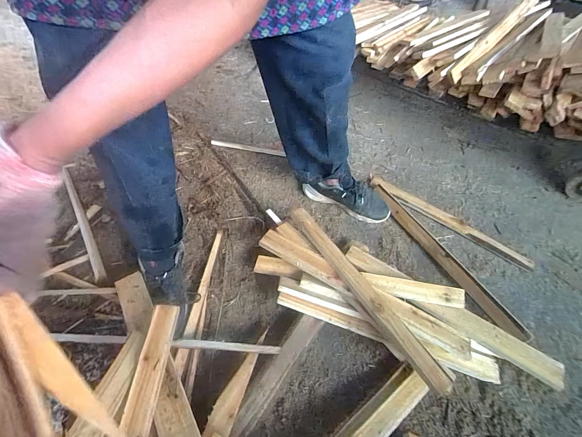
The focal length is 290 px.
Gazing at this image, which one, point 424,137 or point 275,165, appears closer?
point 275,165

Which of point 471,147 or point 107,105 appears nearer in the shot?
point 107,105

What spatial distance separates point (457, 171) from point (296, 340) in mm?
831

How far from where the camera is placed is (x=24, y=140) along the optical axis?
255 millimetres

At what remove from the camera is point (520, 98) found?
0.786 m

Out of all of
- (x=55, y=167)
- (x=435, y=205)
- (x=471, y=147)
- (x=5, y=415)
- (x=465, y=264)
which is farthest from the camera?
(x=471, y=147)

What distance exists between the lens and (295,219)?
76.9cm

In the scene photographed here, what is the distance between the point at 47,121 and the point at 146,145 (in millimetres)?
294

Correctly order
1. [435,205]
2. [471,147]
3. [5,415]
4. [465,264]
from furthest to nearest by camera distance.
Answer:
1. [471,147]
2. [435,205]
3. [465,264]
4. [5,415]

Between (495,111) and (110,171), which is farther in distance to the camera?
(495,111)

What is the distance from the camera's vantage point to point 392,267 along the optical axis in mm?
748

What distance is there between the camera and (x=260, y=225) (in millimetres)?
860

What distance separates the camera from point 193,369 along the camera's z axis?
59.1cm

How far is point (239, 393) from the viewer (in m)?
0.538

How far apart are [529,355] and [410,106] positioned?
3.345 ft

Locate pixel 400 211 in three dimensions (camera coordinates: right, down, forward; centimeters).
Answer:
(33.5, -2.3, 88.5)

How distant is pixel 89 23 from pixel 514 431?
0.964m

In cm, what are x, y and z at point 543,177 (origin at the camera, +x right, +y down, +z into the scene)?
(80.5, -13.2, 92.1)

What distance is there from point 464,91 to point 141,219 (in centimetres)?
100.2

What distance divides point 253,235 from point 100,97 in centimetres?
59.6

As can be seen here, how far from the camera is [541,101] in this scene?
28.54 inches

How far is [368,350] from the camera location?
0.641 meters

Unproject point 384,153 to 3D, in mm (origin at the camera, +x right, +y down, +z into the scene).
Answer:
(355, -245, 1095)
